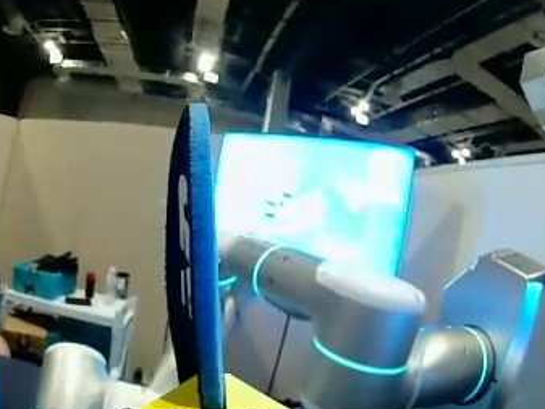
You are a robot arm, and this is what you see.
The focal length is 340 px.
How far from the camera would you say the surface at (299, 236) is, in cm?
170.9 cm.
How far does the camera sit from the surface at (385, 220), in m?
1.546 m.
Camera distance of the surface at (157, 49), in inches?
190.5 in.
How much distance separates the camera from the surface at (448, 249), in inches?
103.0 in.
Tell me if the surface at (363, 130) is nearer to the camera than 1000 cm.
Yes.
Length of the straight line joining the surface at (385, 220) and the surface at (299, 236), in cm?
43.7 cm.
